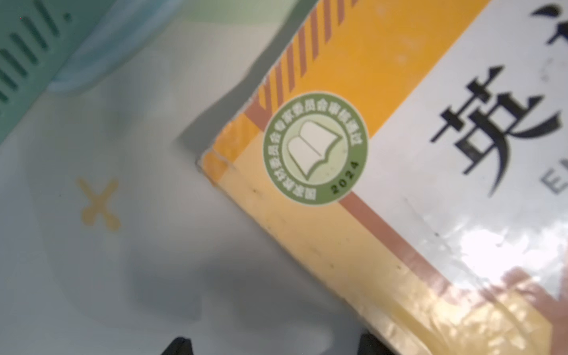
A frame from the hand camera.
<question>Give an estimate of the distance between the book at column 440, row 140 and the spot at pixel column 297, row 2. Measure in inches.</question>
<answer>2.1 inches</answer>
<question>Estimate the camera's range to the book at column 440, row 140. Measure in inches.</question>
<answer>2.7 inches</answer>
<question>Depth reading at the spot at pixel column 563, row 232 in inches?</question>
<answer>2.6 inches</answer>
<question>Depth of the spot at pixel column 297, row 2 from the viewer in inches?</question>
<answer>3.0 inches</answer>
